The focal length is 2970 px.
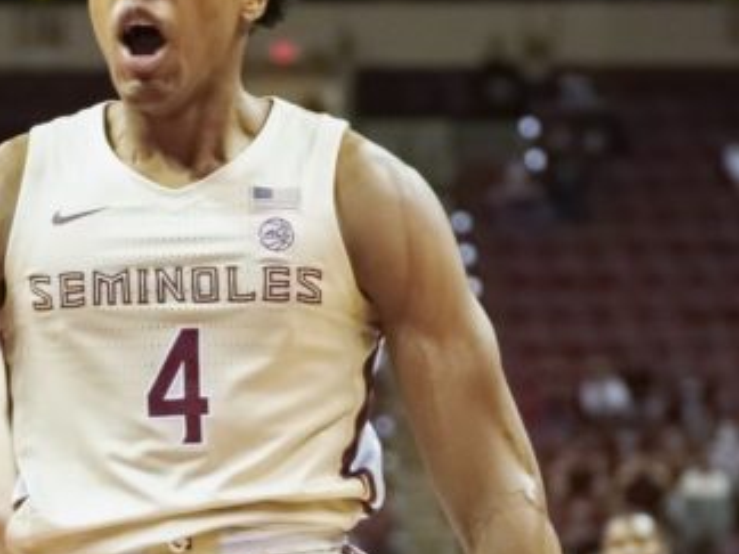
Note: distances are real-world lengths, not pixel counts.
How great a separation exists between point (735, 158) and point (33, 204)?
2183 cm

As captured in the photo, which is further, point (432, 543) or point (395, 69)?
point (395, 69)

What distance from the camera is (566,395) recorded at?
71.3 feet

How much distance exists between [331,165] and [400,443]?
1794cm

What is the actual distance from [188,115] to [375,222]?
31 centimetres

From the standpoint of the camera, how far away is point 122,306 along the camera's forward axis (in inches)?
154

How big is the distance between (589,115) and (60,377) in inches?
873

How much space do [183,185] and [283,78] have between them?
22896 mm

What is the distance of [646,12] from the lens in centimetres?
2705

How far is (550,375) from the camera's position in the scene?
2200cm

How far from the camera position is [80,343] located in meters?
3.94

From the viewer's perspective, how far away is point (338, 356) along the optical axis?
400cm

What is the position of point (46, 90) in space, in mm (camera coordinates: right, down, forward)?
(-2916, -1692, 26751)

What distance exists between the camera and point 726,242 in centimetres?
2428

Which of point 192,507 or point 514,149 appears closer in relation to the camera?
point 192,507

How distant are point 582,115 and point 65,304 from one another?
72.9ft

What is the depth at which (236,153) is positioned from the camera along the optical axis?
161 inches

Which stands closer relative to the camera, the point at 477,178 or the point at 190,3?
the point at 190,3

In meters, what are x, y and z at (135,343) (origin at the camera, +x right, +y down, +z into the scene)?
(-0.31, 0.09, 3.92)

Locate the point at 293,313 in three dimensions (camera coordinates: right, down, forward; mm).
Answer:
(-101, 48, 3941)

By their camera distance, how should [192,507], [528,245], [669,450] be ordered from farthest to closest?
[528,245], [669,450], [192,507]

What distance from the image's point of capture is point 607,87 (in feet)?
88.2

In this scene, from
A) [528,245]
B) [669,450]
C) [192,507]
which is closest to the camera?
[192,507]
